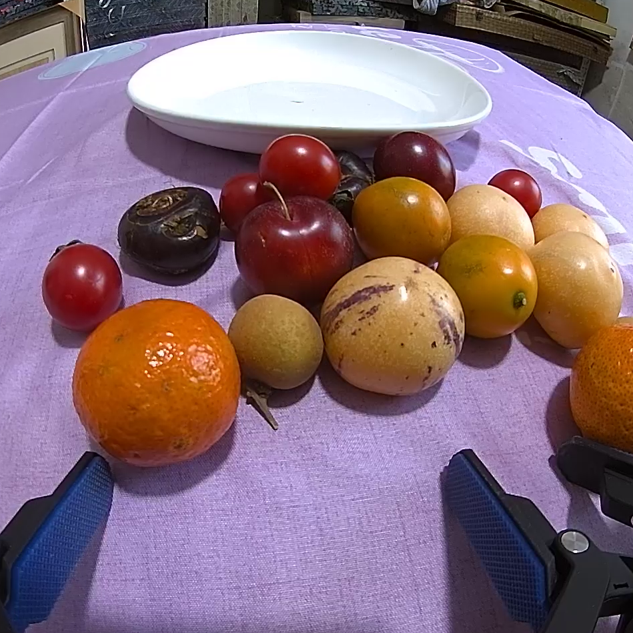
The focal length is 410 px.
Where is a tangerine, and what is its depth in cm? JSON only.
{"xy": [157, 382], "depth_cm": 8.8}
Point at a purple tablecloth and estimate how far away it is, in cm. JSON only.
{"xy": [279, 552], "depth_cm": 9.8}
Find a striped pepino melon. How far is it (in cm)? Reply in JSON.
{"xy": [392, 325], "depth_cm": 10.6}
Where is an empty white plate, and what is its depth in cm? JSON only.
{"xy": [309, 89], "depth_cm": 27.3}
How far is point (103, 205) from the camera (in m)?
0.19
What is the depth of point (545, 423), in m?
0.12
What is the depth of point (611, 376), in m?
0.09
